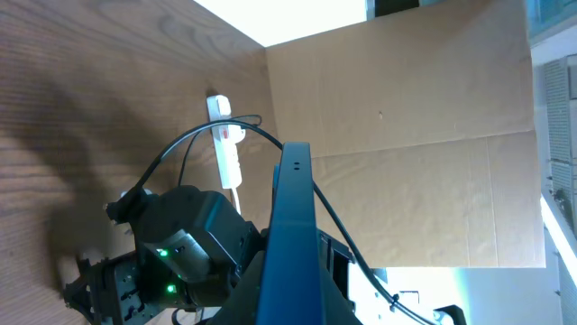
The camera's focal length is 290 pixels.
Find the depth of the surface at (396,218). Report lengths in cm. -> Looks like 96.0cm.
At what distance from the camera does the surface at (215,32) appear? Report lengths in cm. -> I'd say 71.3cm.
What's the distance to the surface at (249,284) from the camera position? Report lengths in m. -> 0.069m or so.
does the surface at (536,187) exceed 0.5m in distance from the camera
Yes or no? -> yes
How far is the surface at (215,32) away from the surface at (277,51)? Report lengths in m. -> Somewhere around 0.335m.
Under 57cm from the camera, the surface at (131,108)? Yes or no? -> yes
